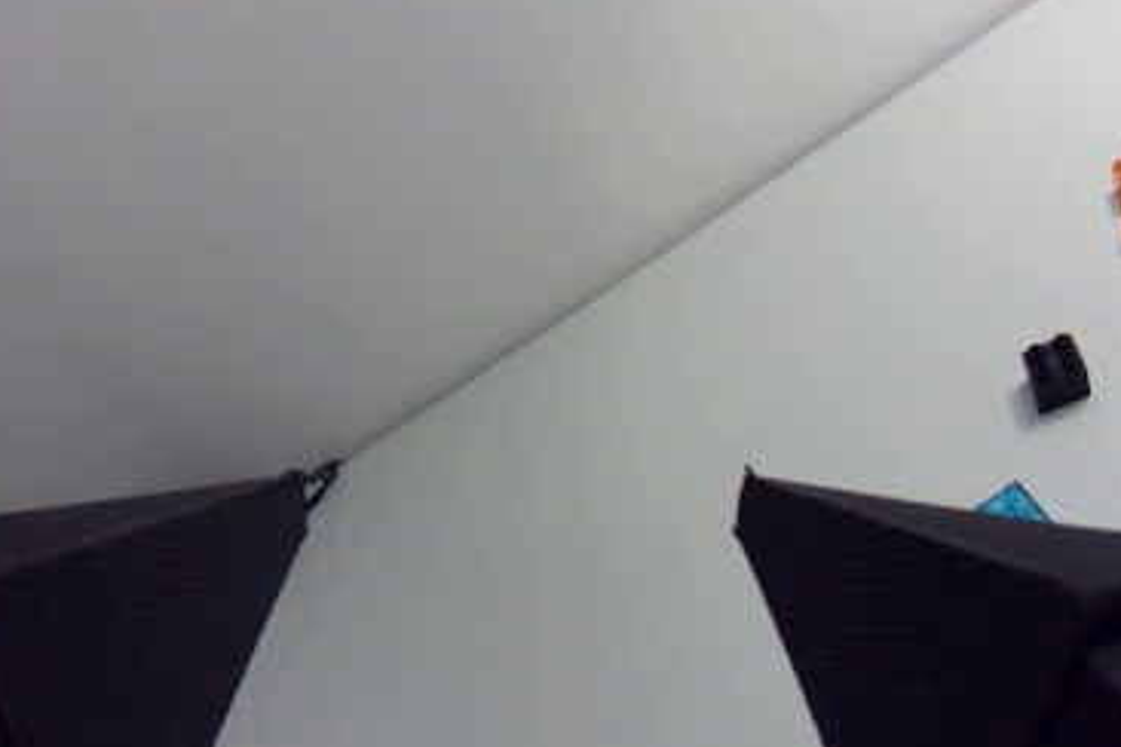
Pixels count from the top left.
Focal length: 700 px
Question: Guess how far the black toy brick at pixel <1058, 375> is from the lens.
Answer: 26.3 cm

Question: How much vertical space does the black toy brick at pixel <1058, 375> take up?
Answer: 2.3 cm

